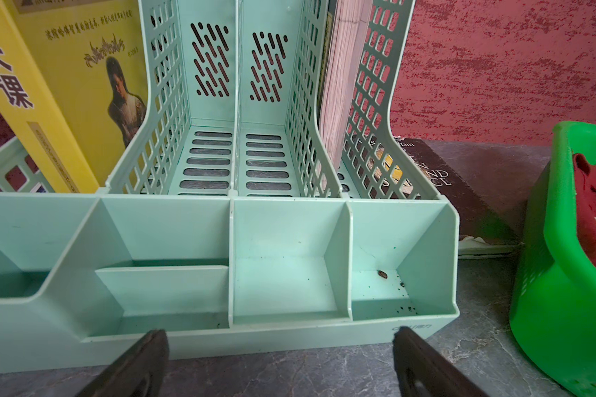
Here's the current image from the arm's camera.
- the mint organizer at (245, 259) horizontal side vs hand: Left.
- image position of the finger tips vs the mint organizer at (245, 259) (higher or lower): Lower.
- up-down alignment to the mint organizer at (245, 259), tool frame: 0.037 meters down.
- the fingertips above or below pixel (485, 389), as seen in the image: Above.
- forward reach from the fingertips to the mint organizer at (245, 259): 0.093 meters.
